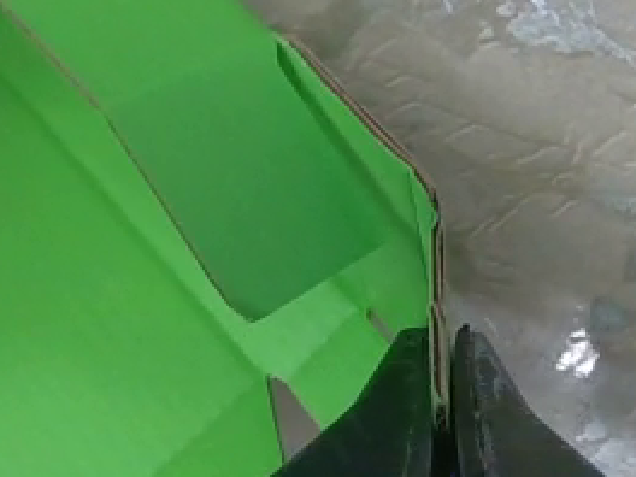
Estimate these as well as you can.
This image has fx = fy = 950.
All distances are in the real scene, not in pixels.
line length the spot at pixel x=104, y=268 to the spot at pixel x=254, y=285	2.6 inches
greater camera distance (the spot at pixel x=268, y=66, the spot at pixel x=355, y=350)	The spot at pixel x=355, y=350
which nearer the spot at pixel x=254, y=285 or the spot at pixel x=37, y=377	The spot at pixel x=254, y=285
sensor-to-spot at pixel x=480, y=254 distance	9.0 inches
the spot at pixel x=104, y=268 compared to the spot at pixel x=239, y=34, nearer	The spot at pixel x=239, y=34
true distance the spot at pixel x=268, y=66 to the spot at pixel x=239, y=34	0.2 inches
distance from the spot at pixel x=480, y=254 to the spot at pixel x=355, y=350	2.3 inches
